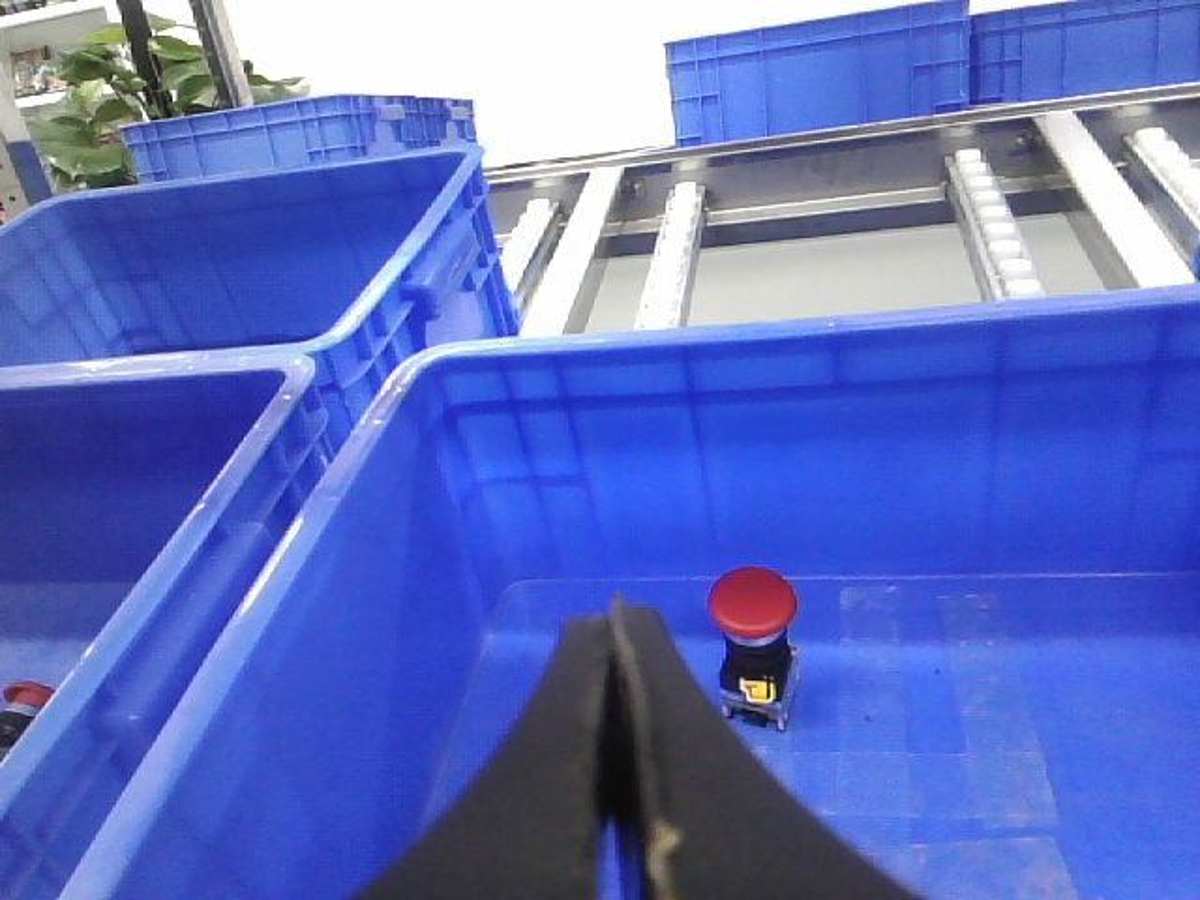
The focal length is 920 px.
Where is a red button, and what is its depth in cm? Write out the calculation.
Location: (752, 599)
Opposite edges: (724, 630), (779, 576)
Size in pixels = √((779 - 724)² + (630 - 576)²) = 77 px
Real size ≈ 3.6 cm
Depth = focal length × real size / size in pixels = 920 × 3.6 / 77 = 43.0 cm
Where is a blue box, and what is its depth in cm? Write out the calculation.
Location: (889, 64)
Opposite edges: (672, 95), (967, 52)
Size in pixels = √((967 - 672)² + (95 - 52)²) = 298 px
Real size ≈ 43.2 cm
Depth = focal length × real size / size in pixels = 920 × 43.2 / 298 = 133.4 cm
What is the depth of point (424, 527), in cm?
45.9
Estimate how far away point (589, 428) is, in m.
0.478
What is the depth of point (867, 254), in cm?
100.2
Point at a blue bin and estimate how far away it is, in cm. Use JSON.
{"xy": [156, 479], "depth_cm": 55.3}
